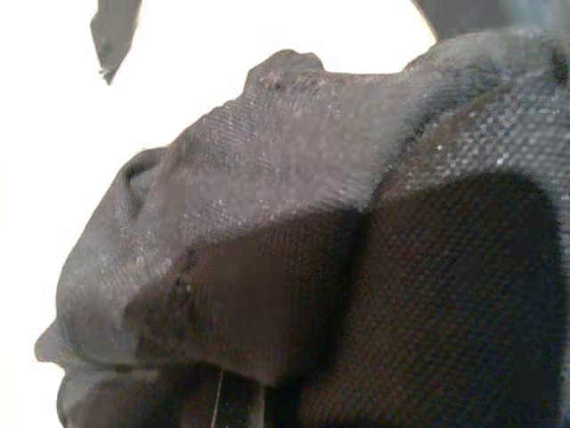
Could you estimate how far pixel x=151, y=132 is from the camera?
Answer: About 23.4 cm.
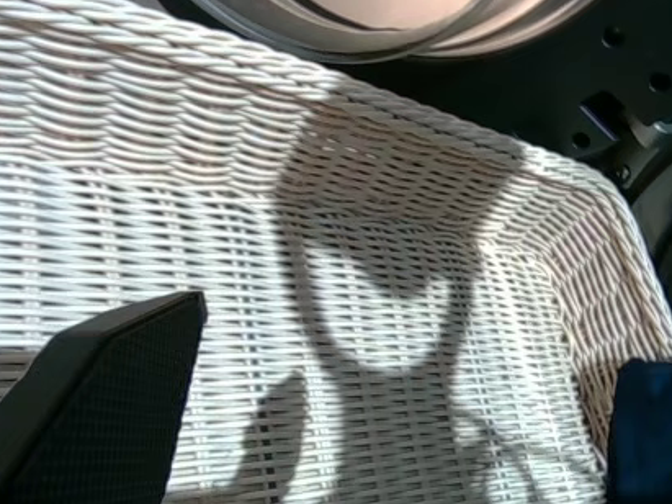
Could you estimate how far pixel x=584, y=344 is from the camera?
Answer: About 36.5 cm.
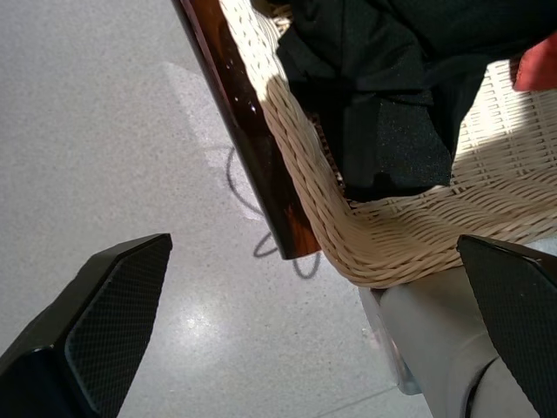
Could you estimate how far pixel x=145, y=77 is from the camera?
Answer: About 51.8 cm.
